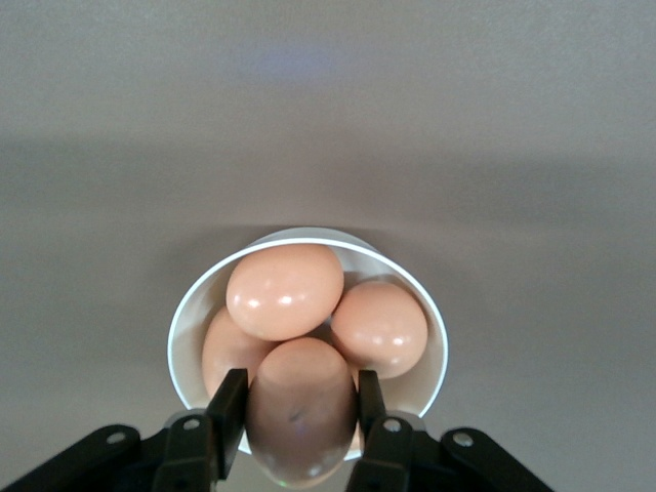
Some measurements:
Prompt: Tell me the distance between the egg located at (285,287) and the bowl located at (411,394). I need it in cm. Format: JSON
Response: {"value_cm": 7.9}

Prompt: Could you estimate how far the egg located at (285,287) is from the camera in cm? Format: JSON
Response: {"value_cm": 15.4}

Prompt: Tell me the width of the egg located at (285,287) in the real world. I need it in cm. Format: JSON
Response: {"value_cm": 4.7}

